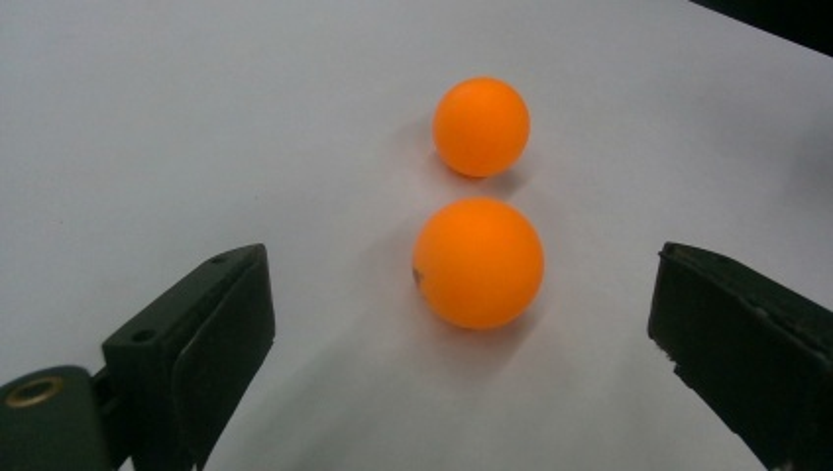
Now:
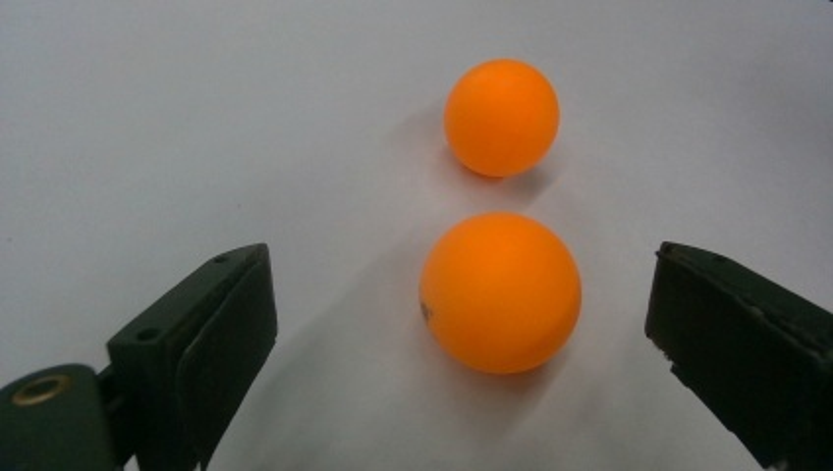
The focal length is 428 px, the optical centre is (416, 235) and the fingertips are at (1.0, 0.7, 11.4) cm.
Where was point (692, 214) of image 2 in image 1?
[646, 210]
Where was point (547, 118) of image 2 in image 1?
[520, 127]
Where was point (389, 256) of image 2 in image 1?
[386, 240]
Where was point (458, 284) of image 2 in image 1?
[444, 251]
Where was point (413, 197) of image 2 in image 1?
[406, 193]
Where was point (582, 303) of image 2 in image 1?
[546, 274]
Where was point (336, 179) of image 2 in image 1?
[338, 178]
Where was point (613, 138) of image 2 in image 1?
[579, 147]
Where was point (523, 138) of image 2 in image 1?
[500, 144]
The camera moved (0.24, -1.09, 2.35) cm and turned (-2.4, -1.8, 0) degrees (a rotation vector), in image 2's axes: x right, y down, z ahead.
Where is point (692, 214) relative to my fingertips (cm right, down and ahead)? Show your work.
Same point in image 1: (646, 210)
Lens distortion: small
Corrected for the turn = (646, 210) rotated by (2.4, 1.8, 0) degrees = (664, 191)
Shift in x = 664 - 692 = -28 px
Pixels from centre = 664 - 416 = 248 px
Depth = (focal length * move right - pixels from centre * move ahead) / shift = (428 * 0.24 - 248 * 2.35) / (-28) = (102.72 - 582.8) / (-28) = -480.08 / (-28) = 17.1 cm
Right of the camera = (x - centre x) * depth / focal length = (692 - 416) * 17.1 / 428 = 11.0 cm
Down from the camera = (y - centre y) * depth / focal length = (214 - 235) * 17.1 / 428 = -0.8 cm
Offset = (right, down, depth) - fingertips = (11.0, -0.8, 17.1) - (1.0, 0.7, 11.4) = (10.0, -1.5, 5.7) cm
Between the fingers? no
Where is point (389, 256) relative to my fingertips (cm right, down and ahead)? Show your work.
Same point in image 1: (386, 240)
Lens distortion: small
Corrected for the turn = (386, 240) rotated by (2.4, 1.8, 0) degrees = (399, 222)
Shift in y = 222 - 256 = -34 px
Pixels from centre = 222 - 235 = -13 px
Depth = (focal length * move down - pixels from centre * move ahead) / shift = (428 * (-1.09) - (-13) * 2.35) / (-34) = (-466.52 - (-30.55)) / (-34) = -435.97 / (-34) = 12.8 cm
Right of the camera = (x - centre x) * depth / focal length = (389 - 416) * 12.8 / 428 = -0.8 cm
Down from the camera = (y - centre y) * depth / focal length = (256 - 235) * 12.8 / 428 = 0.6 cm
Offset = (right, down, depth) - fingertips = (-0.8, 0.6, 12.8) - (1.0, 0.7, 11.4) = (-1.8, -0.1, 1.4) cm
Between the fingers? maybe
